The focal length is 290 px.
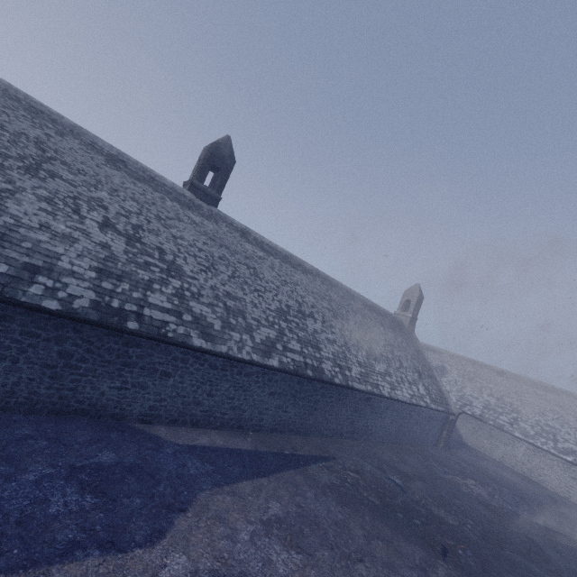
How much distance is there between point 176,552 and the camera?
221 inches

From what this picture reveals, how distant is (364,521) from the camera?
912 cm

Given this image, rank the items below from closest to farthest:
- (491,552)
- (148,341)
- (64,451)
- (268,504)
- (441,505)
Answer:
(64,451) → (268,504) → (148,341) → (491,552) → (441,505)

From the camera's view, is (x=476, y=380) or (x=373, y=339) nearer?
(x=373, y=339)

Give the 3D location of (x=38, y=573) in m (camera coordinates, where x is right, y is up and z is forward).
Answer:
(-3.80, -4.33, 4.38)

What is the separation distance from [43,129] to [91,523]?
1309cm

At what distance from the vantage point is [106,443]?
309 inches

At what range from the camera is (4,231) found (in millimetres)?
7750

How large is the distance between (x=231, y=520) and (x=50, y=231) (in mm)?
9444

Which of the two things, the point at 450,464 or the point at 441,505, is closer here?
the point at 441,505

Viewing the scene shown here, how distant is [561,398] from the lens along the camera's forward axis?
29969 mm

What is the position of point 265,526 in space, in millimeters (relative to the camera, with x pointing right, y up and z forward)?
(-573, -5947, 7195)

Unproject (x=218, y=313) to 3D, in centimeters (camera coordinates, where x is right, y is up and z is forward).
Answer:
(-282, -100, 1162)

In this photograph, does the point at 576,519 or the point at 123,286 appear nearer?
the point at 123,286

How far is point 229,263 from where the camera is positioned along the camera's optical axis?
14.4 meters

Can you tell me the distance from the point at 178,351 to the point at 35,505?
16.0 ft

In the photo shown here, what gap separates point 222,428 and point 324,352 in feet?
21.0

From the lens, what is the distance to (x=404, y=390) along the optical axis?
19.6 m

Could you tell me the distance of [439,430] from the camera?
75.6 feet

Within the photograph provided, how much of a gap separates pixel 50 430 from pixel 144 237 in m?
6.84

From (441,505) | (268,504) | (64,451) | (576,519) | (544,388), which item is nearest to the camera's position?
(64,451)

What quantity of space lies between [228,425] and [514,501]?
18453mm

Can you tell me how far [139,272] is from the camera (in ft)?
32.9
